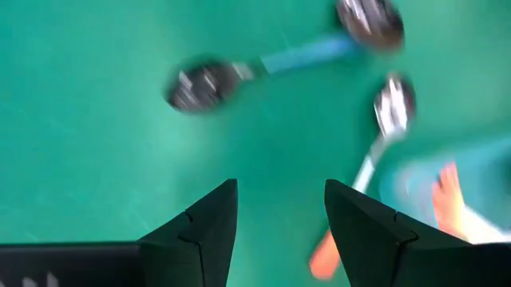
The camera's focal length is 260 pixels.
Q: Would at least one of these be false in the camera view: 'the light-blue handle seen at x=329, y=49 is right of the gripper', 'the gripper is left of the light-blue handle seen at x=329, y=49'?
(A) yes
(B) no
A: B
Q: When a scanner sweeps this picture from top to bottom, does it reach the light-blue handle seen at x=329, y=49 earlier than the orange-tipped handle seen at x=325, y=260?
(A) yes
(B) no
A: A
